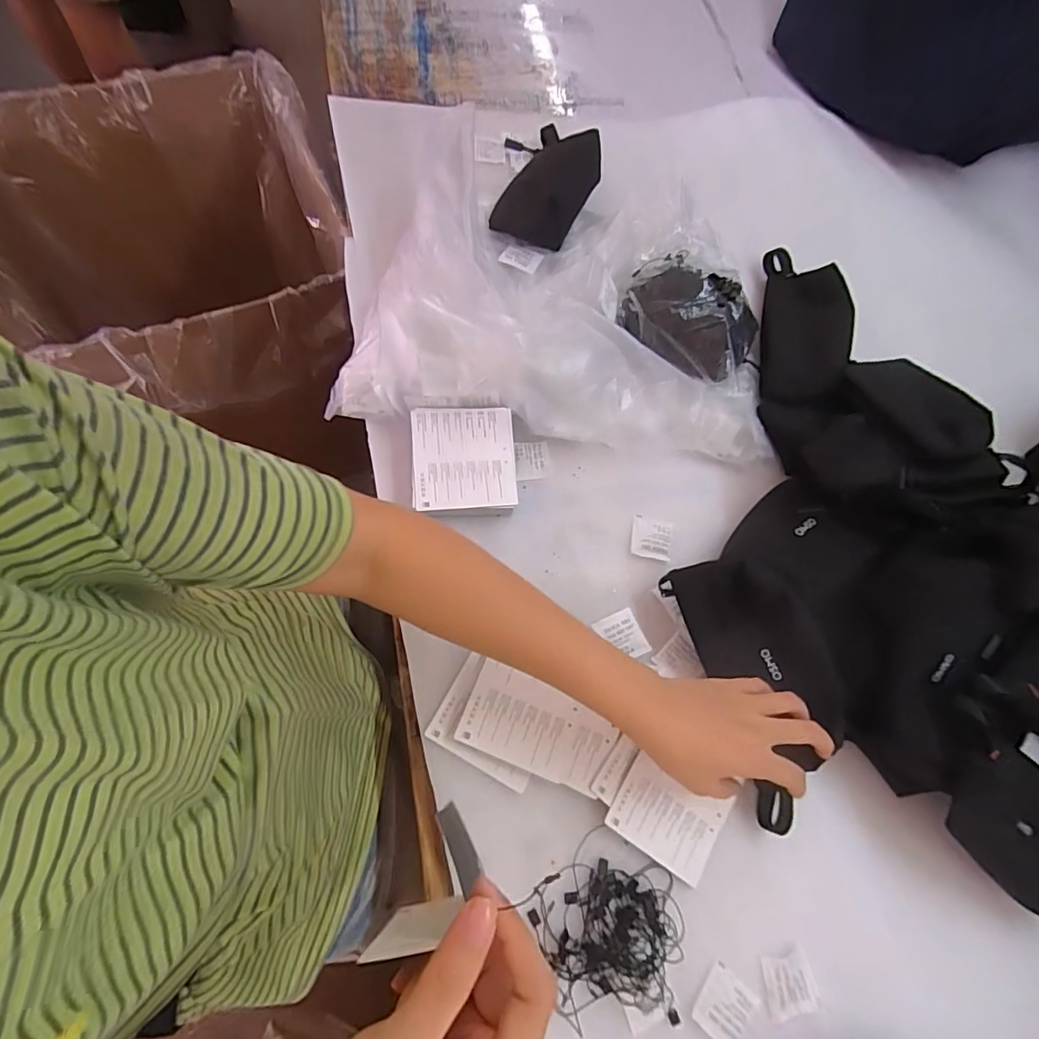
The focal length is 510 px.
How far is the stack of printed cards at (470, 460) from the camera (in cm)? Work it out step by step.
Opposite edges: (412, 461), (515, 461)
True size ≈ 9.7 cm
Apparent size = 515 - 412 = 103 px
Distance from the camera = focal length * true size / apparent size = 510 * 9.7 / 103 = 48.0 cm
